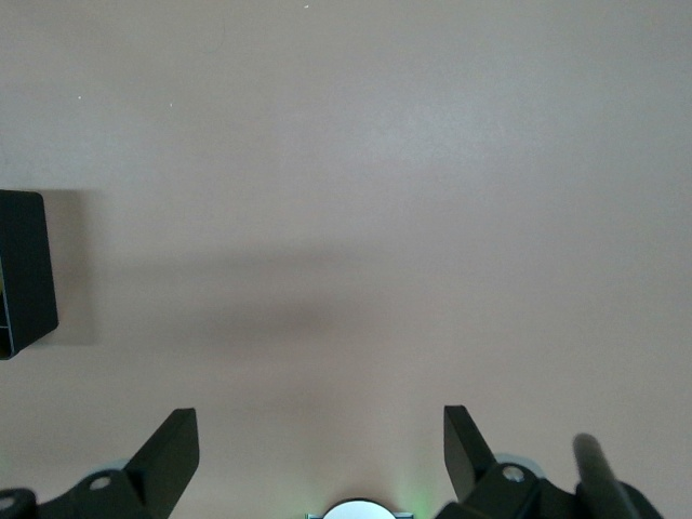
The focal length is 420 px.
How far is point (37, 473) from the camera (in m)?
0.748
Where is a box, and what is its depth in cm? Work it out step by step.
Location: (27, 270)
Edges: (29, 191), (29, 345)
Size in the image = 345 - 191 = 154 px
Physical size ~ 22.6 cm
Depth = focal length * physical size / size in the image = 420 * 22.6 / 154 = 61.6 cm
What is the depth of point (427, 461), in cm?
70.5
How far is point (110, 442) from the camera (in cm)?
73.0
